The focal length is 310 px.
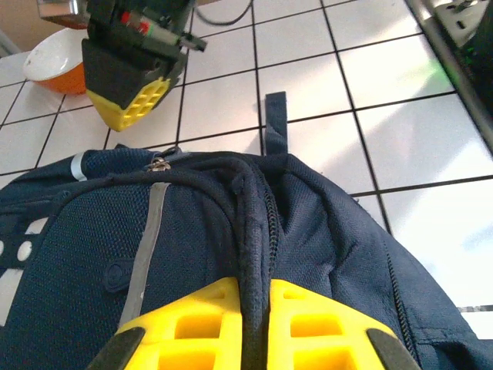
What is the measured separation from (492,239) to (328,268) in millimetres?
188

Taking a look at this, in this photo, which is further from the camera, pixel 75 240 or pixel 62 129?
pixel 62 129

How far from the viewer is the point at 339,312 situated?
7.1cm

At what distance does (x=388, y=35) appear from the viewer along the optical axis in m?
0.365

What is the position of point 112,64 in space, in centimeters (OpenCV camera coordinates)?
(-9.7, -9.0, 22.2)

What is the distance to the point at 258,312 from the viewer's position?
0.237 feet

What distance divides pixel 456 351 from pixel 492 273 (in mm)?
128

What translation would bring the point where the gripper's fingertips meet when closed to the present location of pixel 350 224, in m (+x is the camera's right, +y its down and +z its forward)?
(0.042, -0.019, 0.031)

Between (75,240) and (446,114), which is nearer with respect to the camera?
(75,240)

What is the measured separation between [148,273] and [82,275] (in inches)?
1.62

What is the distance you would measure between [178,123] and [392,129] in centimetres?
23.9

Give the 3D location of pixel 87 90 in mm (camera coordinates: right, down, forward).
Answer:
(-122, -74, 234)

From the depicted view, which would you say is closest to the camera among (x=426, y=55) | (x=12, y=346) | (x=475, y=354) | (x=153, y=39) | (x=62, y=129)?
(x=475, y=354)

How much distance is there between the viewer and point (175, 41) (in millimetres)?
229

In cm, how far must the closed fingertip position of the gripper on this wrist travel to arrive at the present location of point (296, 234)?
3.7

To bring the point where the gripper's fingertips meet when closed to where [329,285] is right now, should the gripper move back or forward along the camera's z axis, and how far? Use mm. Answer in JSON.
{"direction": "forward", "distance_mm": 21}

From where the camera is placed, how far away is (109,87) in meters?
0.228

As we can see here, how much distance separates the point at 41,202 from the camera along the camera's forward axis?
0.243 meters

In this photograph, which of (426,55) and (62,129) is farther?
(62,129)

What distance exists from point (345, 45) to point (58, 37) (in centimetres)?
41.7

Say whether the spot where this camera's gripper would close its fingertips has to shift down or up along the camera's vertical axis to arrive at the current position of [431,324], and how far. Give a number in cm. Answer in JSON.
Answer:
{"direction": "down", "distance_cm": 2.3}

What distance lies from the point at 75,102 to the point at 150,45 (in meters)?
0.312

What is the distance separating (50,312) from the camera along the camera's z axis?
154 millimetres

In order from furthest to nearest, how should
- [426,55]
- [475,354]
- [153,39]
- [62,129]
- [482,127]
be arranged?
[62,129] → [426,55] → [482,127] → [153,39] → [475,354]

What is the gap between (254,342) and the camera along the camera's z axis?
6.8 centimetres

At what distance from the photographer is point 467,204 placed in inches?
9.59

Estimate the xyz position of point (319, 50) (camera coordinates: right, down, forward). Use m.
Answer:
(0.094, -0.171, 0.380)
